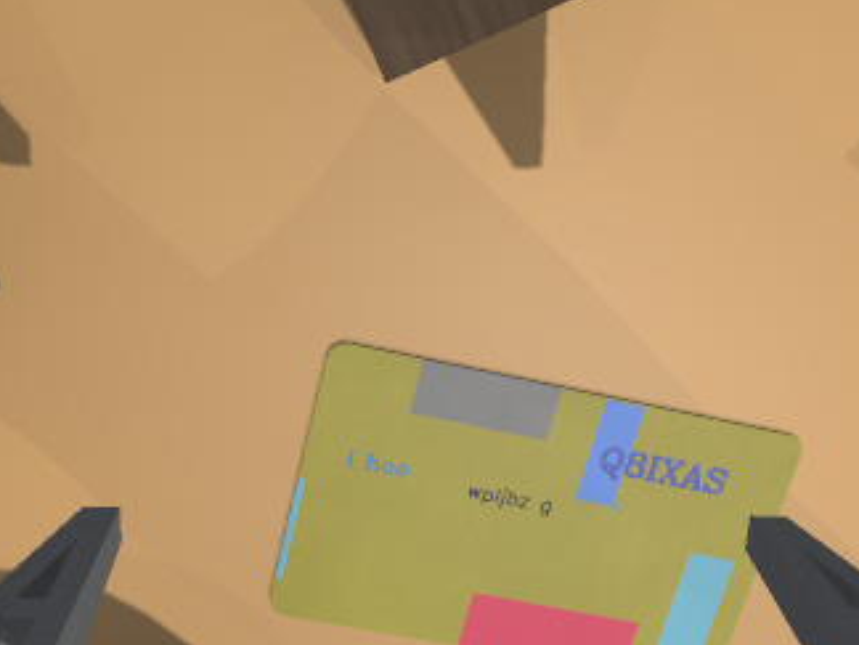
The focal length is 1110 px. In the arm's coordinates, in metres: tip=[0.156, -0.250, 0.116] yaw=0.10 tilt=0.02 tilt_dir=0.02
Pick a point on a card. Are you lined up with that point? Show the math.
Card: at (526, 518)
Going straight down, the gripper lands at: (399, 326)
Gap right in the picture ≈ 0.023 m
Gap up in the picture ≈ -0.037 m
Picture right, in the arm's axes = (cos(yaw), sin(yaw)) = (cos(0.10), sin(0.10)) = (0.995, 0.100)
Picture up, in the arm's axes = (-sin(yaw), cos(yaw)) = (-0.100, 0.995)
Move = gap right × picture right + gap up × picture up = 0.023 × (0.995, 0.100) + (-0.037) × (-0.100, 0.995) = (0.027, -0.035) m
New position = tip + move = (0.156, -0.250) + (0.027, -0.035) = (0.183, -0.285) m
Distance to move = √(0.027² + (-0.035)²) = 0.044 m
Lined up (within 0.02 m)? 0.044 ≥ 0.02, so no
